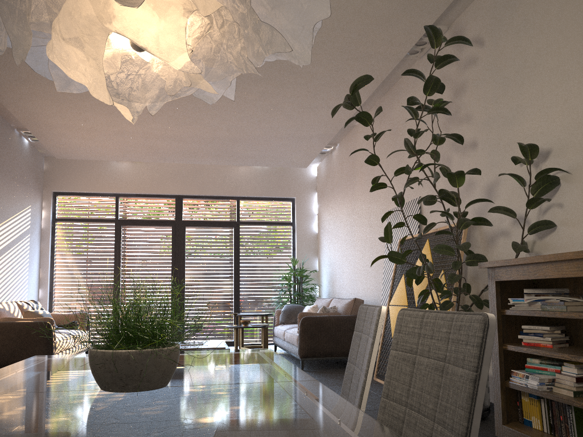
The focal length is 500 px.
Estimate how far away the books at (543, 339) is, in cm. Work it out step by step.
Edges: (518, 337), (568, 339)
True size ≈ 32.6 cm
Size in the image = √((568 − 518)² + (339 − 337)²) = 50 px
Distance from the camera = focal length × true size ÷ size in the image = 500 × 32.6 ÷ 50 = 326.0 cm
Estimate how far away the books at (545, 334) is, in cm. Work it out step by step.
Edges: (520, 334), (565, 335)
True size ≈ 28.9 cm
Size in the image = √((565 − 520)² + (335 − 334)²) = 45 px
Distance from the camera = focal length × true size ÷ size in the image = 500 × 28.9 ÷ 45 = 321.1 cm
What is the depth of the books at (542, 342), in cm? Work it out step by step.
Edges: (522, 342), (565, 343)
True size ≈ 28.1 cm
Size in the image = √((565 − 522)² + (343 − 342)²) = 43 px
Distance from the camera = focal length × true size ÷ size in the image = 500 × 28.1 ÷ 43 = 326.7 cm
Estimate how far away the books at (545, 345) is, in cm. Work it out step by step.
Edges: (522, 344), (568, 346)
True size ≈ 30.0 cm
Size in the image = √((568 − 522)² + (346 − 344)²) = 46 px
Distance from the camera = focal length × true size ÷ size in the image = 500 × 30.0 ÷ 46 = 326.1 cm
